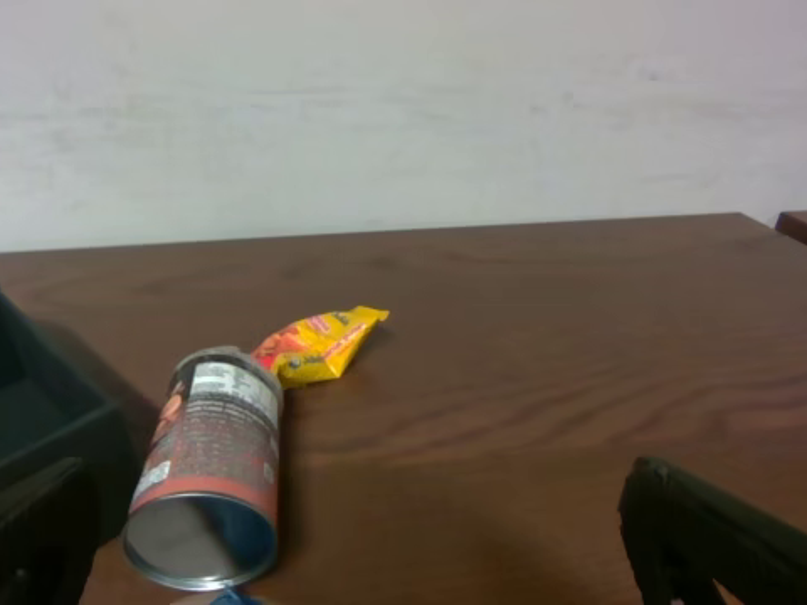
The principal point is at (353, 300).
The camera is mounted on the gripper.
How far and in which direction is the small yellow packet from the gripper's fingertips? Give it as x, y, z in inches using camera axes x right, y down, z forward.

(-1.2, 0.0, 11.0)

